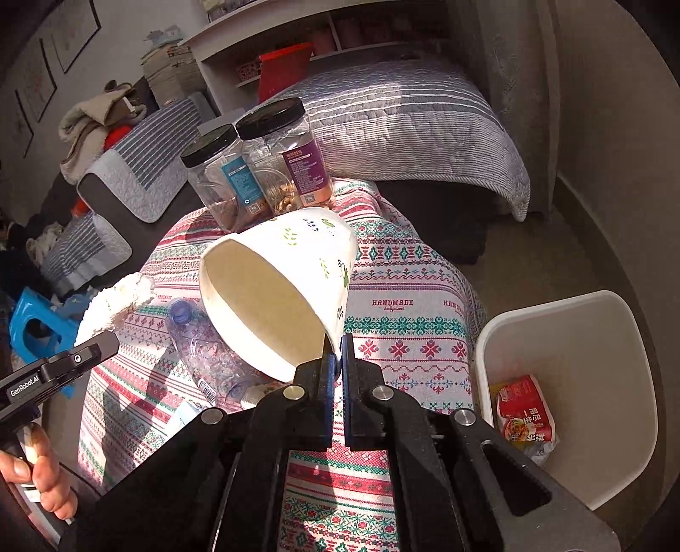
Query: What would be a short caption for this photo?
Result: Gripper holding a cup over a patterned tablecloth
Query: Estimate depth: the surface at (424, 249). In cm, please.
Result: Around 28.2 centimeters.
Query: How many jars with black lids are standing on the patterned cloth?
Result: There are two jars with black lids.
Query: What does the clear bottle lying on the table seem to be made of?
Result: Thin transparent plastic
Query: Checking: how far is the white paper cup seen at (279, 293) from my camera right now in cm?
Result: Around 14.1 centimeters.
Query: From the surface at (424, 249), how far is the quilted bed seen at (395, 115) in cm?
Result: Around 20.6 centimeters.
Query: How far away from the viewer does the quilted bed seen at (395, 115) sit in cm?
Result: Around 31.8 centimeters.
